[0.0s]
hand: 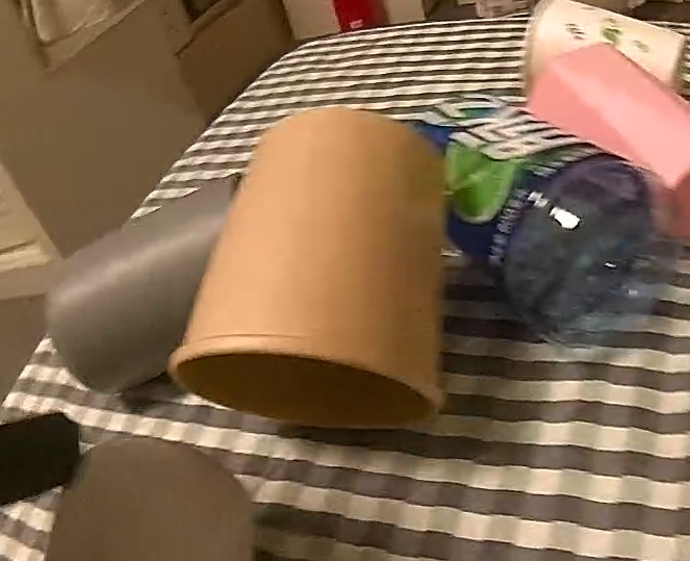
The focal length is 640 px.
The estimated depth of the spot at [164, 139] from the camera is 163.4 centimeters.
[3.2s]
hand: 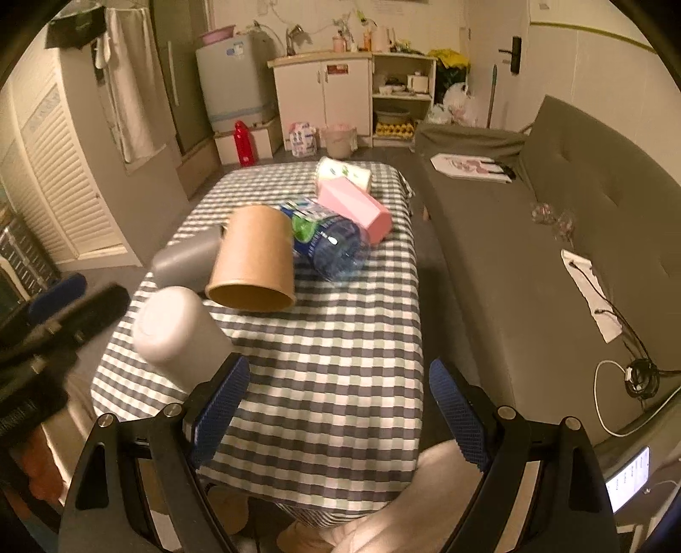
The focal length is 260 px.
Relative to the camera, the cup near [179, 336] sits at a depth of 15.3 centimeters.
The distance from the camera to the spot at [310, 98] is 159.5 centimeters.
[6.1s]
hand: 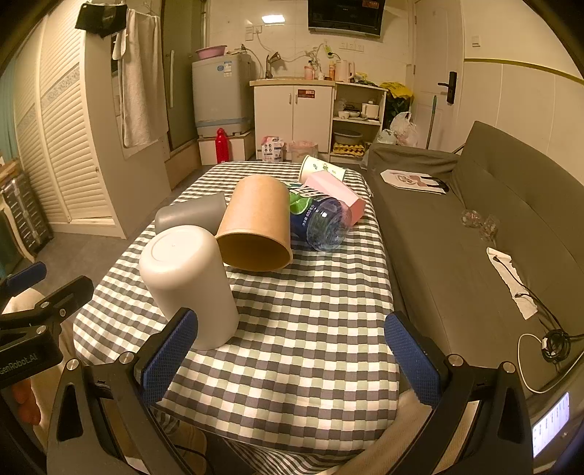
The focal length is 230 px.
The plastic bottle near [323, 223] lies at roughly 27.3 centimeters from the camera.
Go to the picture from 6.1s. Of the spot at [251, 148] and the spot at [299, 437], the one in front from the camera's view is the spot at [299, 437].
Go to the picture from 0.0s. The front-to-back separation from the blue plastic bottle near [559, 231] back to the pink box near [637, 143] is 4.2 centimeters.
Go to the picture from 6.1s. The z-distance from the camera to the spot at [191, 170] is 190.4 centimeters.
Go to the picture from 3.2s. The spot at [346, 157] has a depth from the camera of 172.6 centimeters.
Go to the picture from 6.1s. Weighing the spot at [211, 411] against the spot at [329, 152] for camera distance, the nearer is the spot at [211, 411].
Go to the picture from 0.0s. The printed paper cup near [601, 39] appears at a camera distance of 31.6 centimeters.
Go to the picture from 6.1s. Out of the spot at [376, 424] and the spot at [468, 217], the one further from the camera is the spot at [468, 217].
